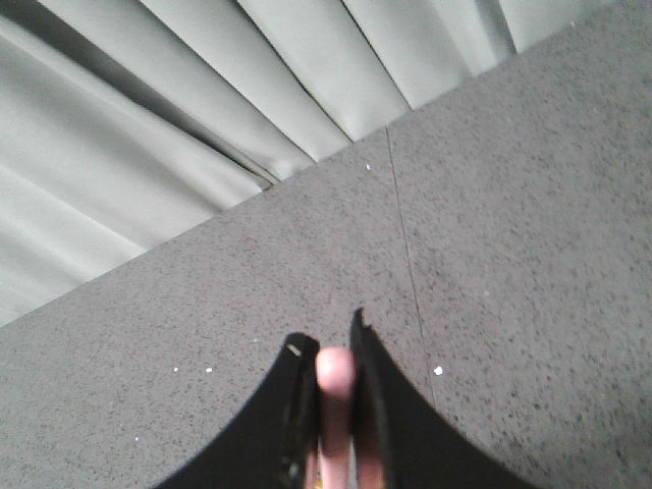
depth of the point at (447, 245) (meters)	0.39
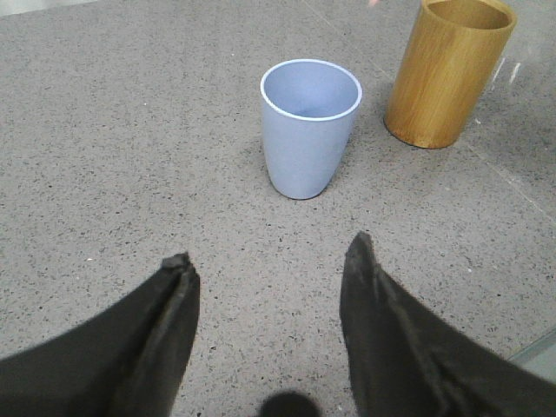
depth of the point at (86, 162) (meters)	0.41
